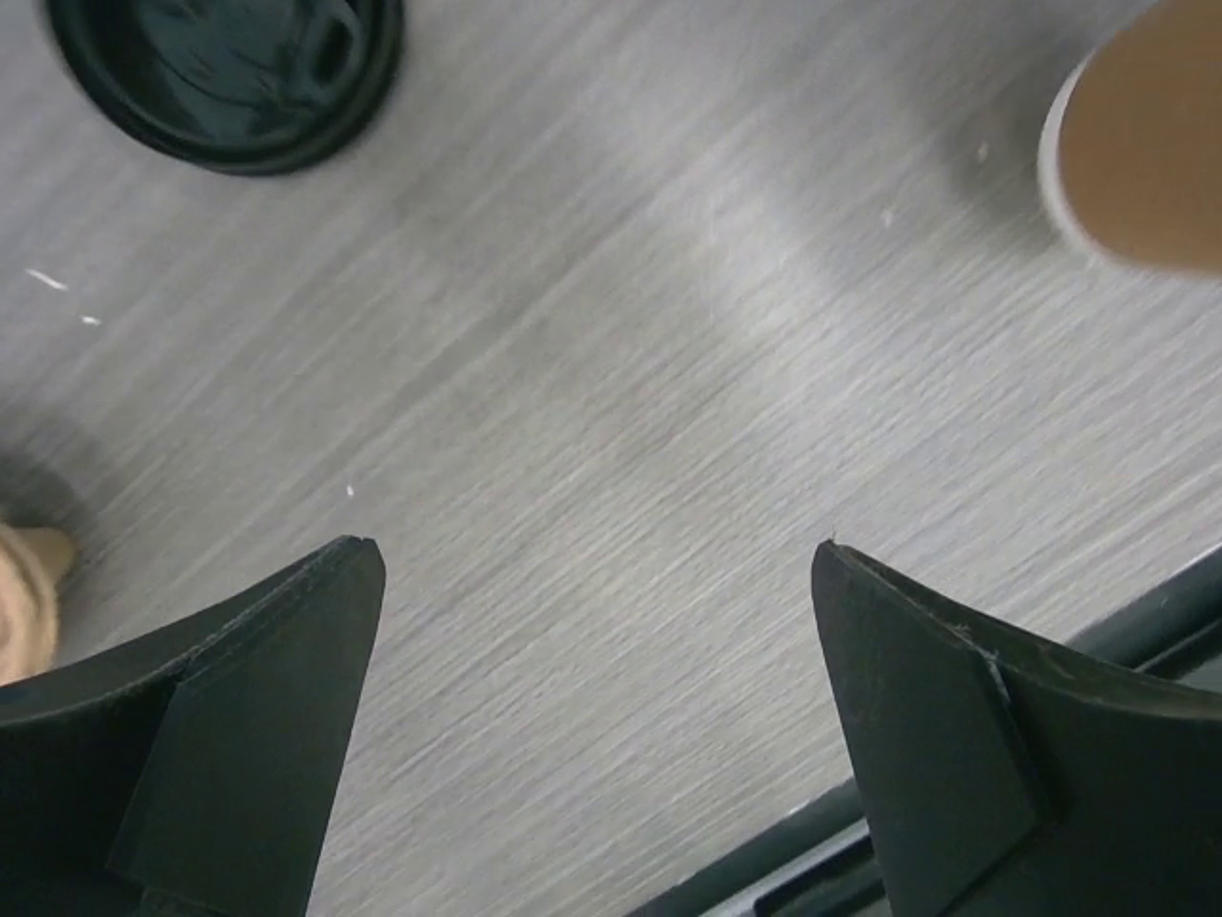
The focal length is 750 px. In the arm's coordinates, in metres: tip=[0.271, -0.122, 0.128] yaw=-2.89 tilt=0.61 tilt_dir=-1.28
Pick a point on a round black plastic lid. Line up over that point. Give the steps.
Round black plastic lid: at (249, 86)
Where the gripper would land: (607, 427)
Error right in the image ≈ -0.102 m
Error up in the image ≈ 0.104 m
Image right, in the arm's axes = (cos(yaw), sin(yaw)) = (cos(-2.89), sin(-2.89)) = (-0.969, -0.249)
Image up, in the arm's axes = (-sin(yaw), cos(yaw)) = (0.249, -0.969)
Move = error right × image right + error up × image up = -0.102 × (-0.969, -0.249) + 0.104 × (0.249, -0.969) = (0.125, -0.075) m
Goal = tip + move = (0.271, -0.122) + (0.125, -0.075) = (0.396, -0.197) m
Length of the move = √(0.125² + (-0.075)²) = 0.146 m
Lined up to begin with (within 0.02 m)? 0.146 ≥ 0.02, so no
